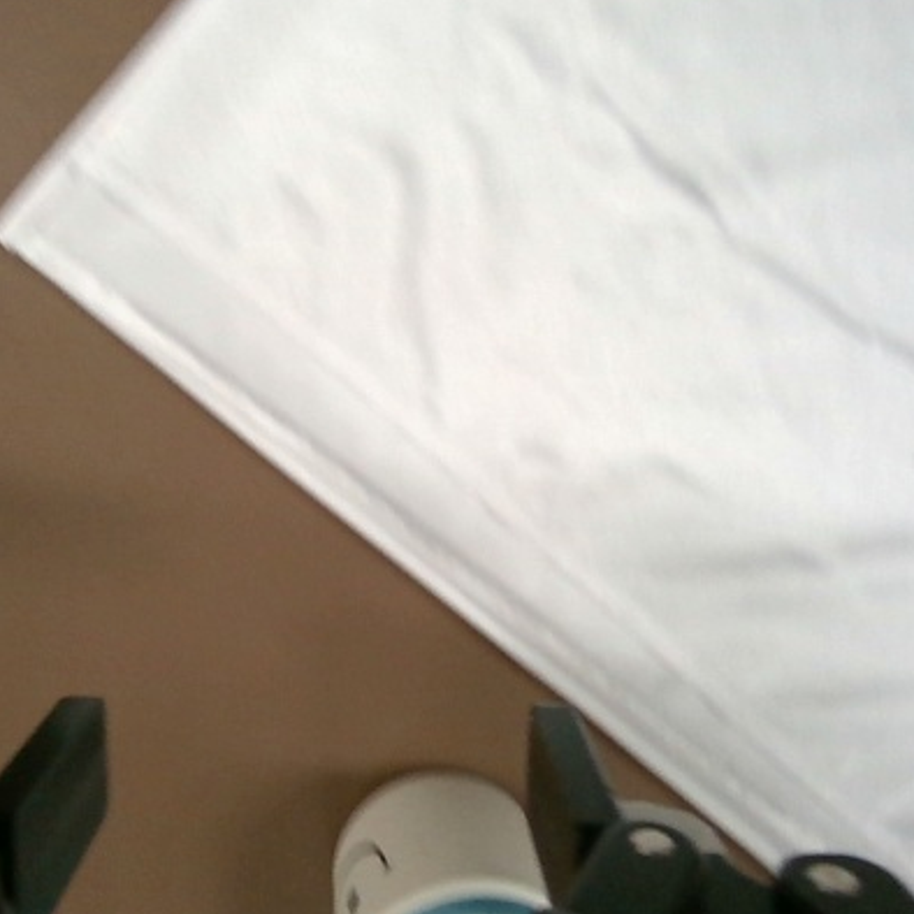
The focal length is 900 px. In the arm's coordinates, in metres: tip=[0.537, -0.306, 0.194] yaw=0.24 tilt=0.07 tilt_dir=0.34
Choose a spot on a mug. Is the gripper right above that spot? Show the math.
Mug: pixel (425, 854)
Going straight down, the gripper lands at: (313, 536)
Error right in the picture: about 0.037 m
Error up in the picture: about -0.105 m
Picture right, in the arm's axes = (cos(yaw), sin(yaw)) = (cos(0.24), sin(0.24)) = (0.971, 0.238)
Picture up, in the arm's axes = (-sin(yaw), cos(yaw)) = (-0.238, 0.971)
Move = error right * picture right + error up * picture up = 0.037 * (0.971, 0.238) + (-0.105) * (-0.238, 0.971) = (0.061, -0.093) m
Goal = tip + move = (0.537, -0.306) + (0.061, -0.093) = (0.598, -0.399) m
Length of the move = sqrt(0.061^2 + (-0.093)^2) = 0.111 m
Lined up (within 0.02 m)? 0.111 >= 0.02, so no
